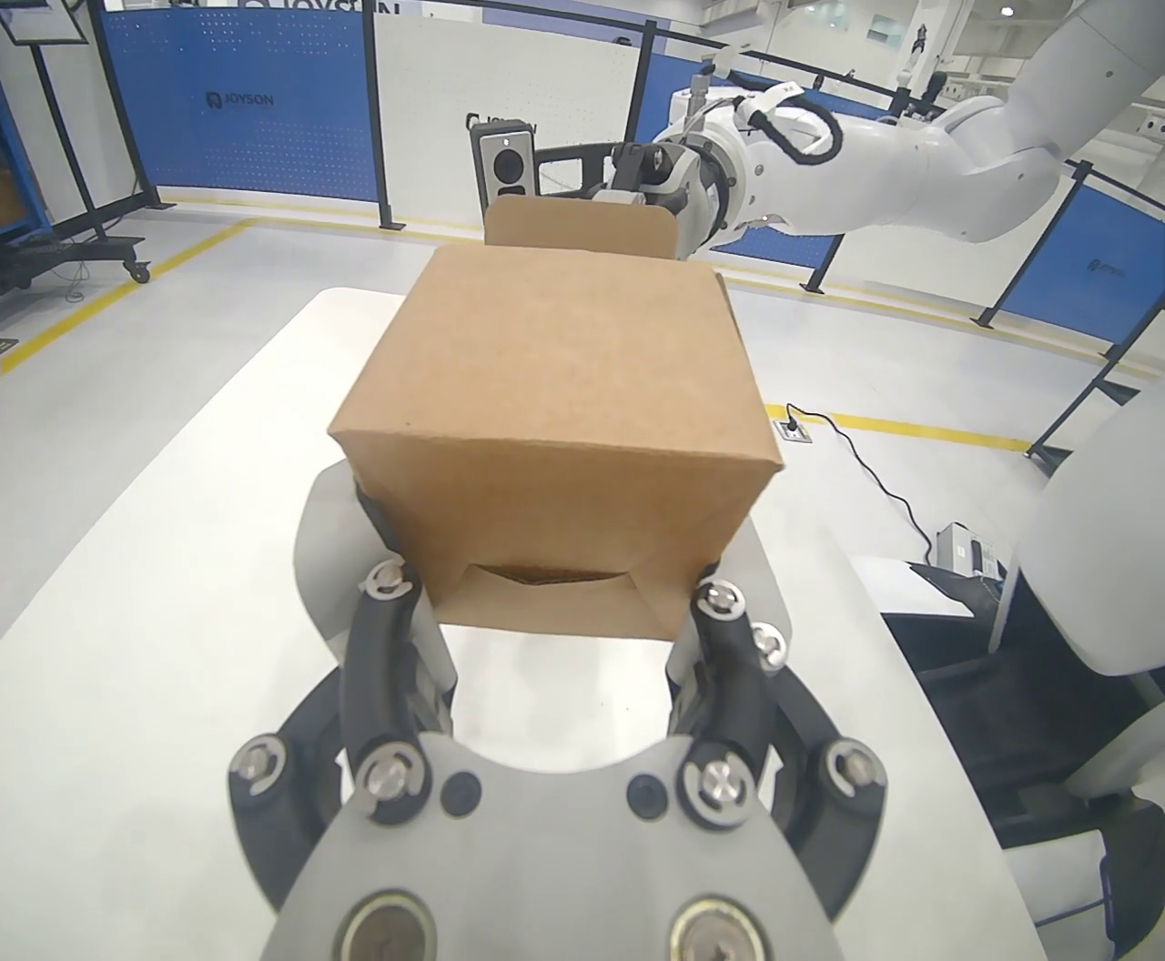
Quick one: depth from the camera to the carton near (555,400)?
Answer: ~8.2 centimeters
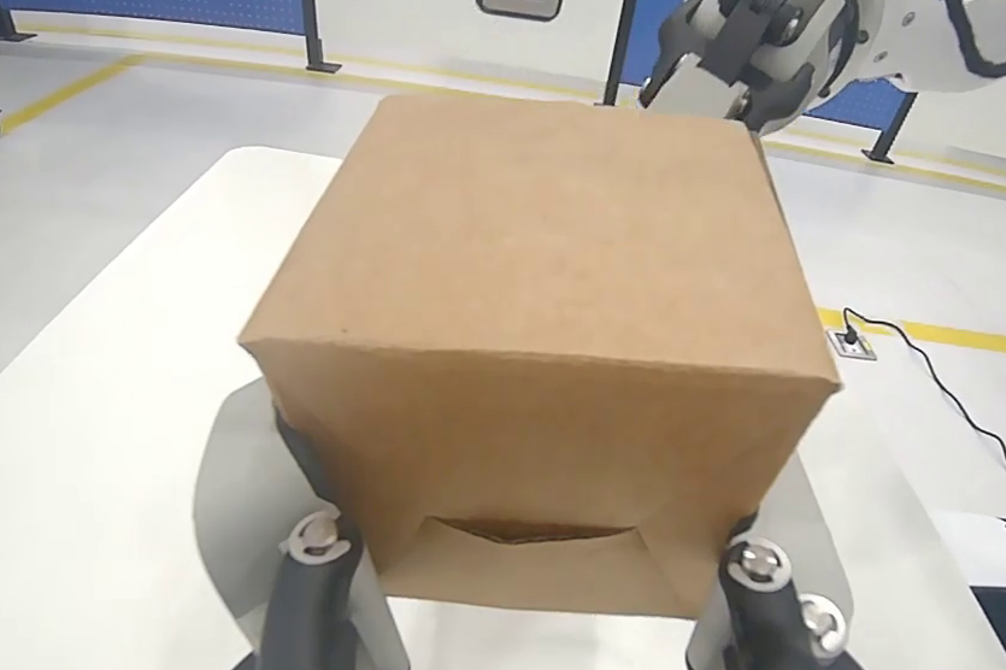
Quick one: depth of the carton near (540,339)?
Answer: ~7.7 centimeters
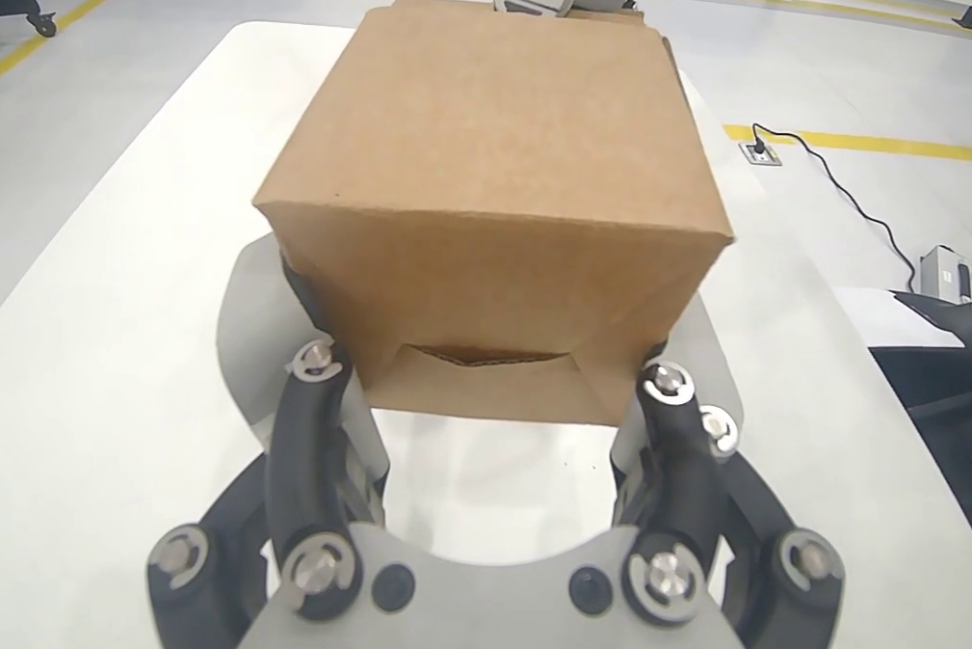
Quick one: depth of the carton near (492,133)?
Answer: ~8.9 centimeters
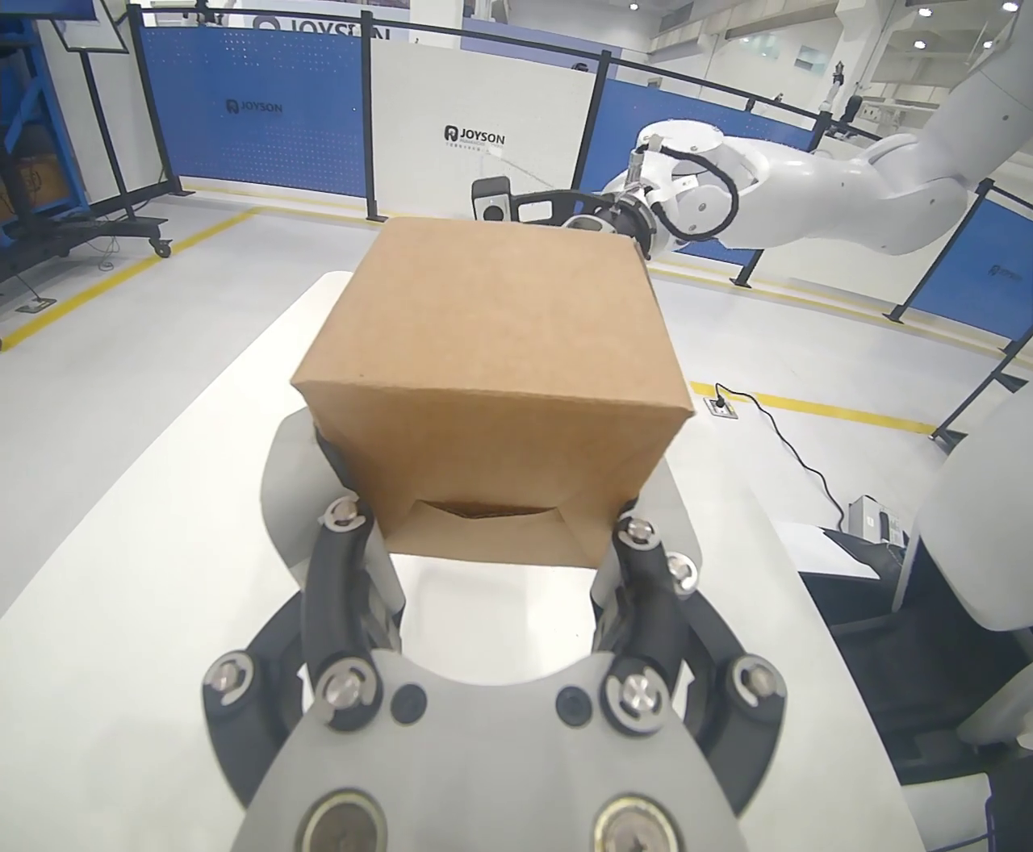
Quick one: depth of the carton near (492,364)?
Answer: ~8.0 centimeters
